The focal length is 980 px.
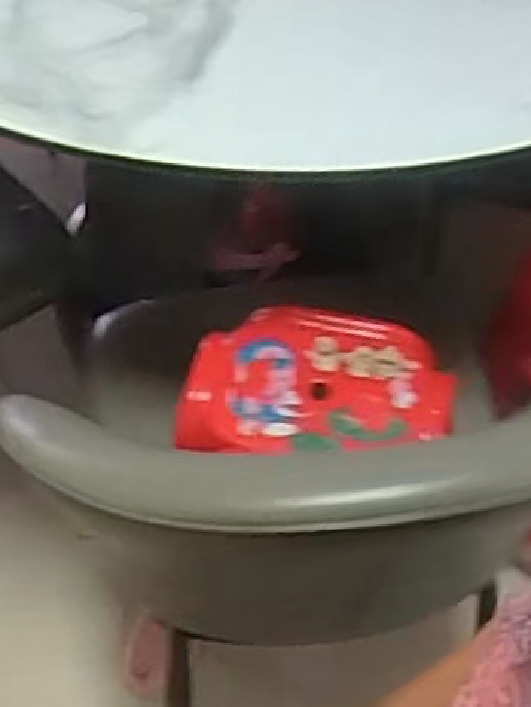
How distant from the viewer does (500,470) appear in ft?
1.93

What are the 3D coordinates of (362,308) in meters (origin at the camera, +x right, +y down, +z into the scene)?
(0.136, -0.062, 1.355)

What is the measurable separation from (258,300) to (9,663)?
0.58 meters

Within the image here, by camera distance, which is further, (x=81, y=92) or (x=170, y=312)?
(x=170, y=312)

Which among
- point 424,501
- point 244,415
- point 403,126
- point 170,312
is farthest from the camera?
point 170,312

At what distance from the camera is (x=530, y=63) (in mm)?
1099

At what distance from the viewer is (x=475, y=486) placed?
0.58 m

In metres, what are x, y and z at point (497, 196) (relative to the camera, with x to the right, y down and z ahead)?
(0.321, -0.216, 1.338)

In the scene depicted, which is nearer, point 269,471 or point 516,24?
point 269,471

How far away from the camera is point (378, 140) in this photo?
3.527ft

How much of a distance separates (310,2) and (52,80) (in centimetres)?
28.6

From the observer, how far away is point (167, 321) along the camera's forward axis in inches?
48.11

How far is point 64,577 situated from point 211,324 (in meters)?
0.43

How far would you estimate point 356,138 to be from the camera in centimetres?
107.3

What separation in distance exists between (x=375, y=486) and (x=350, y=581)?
14.1 cm

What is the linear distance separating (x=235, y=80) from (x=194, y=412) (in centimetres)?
33.1

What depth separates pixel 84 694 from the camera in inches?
50.64

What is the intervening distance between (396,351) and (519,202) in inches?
19.12

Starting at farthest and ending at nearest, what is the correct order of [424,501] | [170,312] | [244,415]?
[170,312]
[244,415]
[424,501]

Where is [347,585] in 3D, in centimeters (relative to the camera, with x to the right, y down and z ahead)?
(6.0, 16.9, 70.0)

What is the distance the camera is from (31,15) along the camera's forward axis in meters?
1.02

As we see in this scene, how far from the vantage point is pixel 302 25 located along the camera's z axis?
1.02m

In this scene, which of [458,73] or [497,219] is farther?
[497,219]
